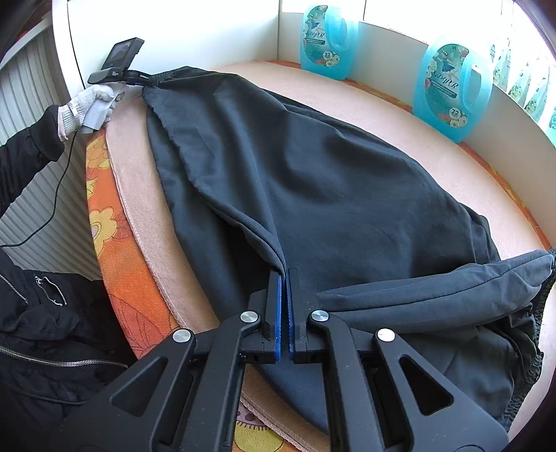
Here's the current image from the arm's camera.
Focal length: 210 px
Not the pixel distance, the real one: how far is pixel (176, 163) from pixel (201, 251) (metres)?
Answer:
0.121
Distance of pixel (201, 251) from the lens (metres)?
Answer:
0.153
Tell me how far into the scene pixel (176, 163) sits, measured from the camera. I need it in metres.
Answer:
0.214
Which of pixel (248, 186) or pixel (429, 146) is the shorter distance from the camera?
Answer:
pixel (248, 186)
